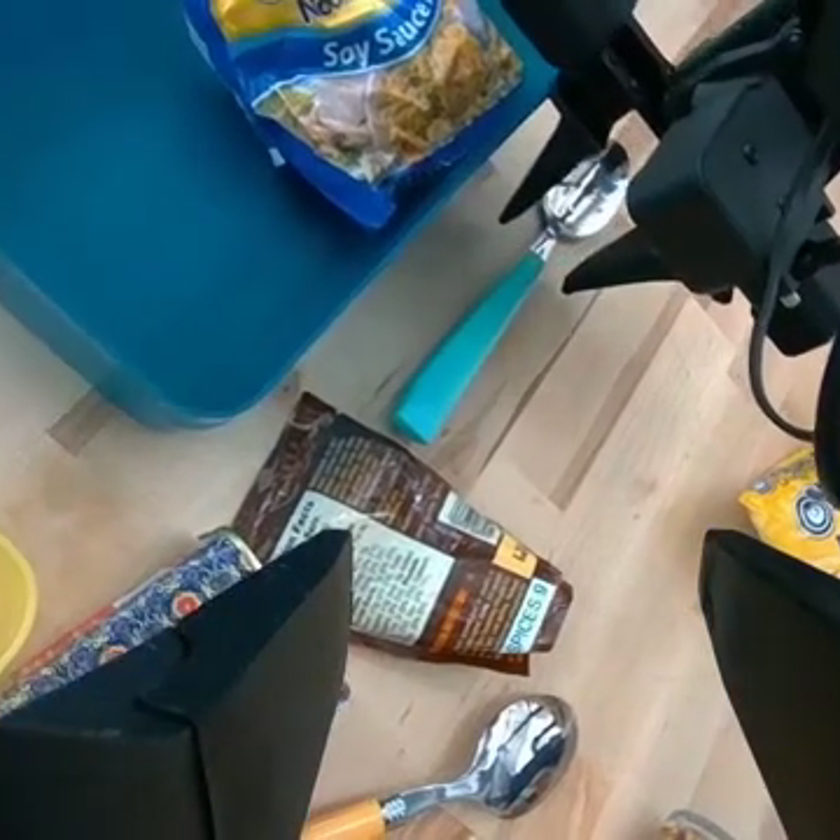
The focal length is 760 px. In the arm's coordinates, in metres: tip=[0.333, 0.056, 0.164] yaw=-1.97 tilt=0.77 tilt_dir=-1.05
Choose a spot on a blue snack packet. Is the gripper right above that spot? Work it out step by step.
Blue snack packet: at (367, 85)
Going straight down, the gripper lands at: (232, 588)
Offset right in the image ≈ 0.027 m
Offset up in the image ≈ 0.184 m
Image right, in the arm's axes = (cos(yaw), sin(yaw)) = (cos(-1.97), sin(-1.97)) = (-0.389, -0.921)
Image up, in the arm's axes = (-sin(yaw), cos(yaw)) = (0.921, -0.389)
Move = offset right * image right + offset up * image up = 0.027 * (-0.389, -0.921) + 0.184 * (0.921, -0.389) = (0.159, -0.096) m
New position = tip + move = (0.333, 0.056) + (0.159, -0.096) = (0.492, -0.040) m
Length of the move = sqrt(0.159^2 + (-0.096)^2) = 0.186 m
Lined up (within 0.02 m)? 0.186 >= 0.02, so no
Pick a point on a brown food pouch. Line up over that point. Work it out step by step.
Brown food pouch: at (402, 572)
Going straight down, the gripper lands at: (232, 588)
Offset right in the image ≈ 0.058 m
Offset up in the image ≈ 0.006 m
Image right, in the arm's axes = (cos(yaw), sin(yaw)) = (cos(-1.97), sin(-1.97)) = (-0.389, -0.921)
Image up, in the arm's axes = (-sin(yaw), cos(yaw)) = (0.921, -0.389)
Move = offset right * image right + offset up * image up = 0.058 * (-0.389, -0.921) + 0.006 * (0.921, -0.389) = (-0.017, -0.056) m
New position = tip + move = (0.333, 0.056) + (-0.017, -0.056) = (0.316, 0.000) m
Length of the move = sqrt((-0.017)^2 + (-0.056)^2) = 0.059 m
Lined up before the move (within 0.02 m)? 0.059 >= 0.02, so no
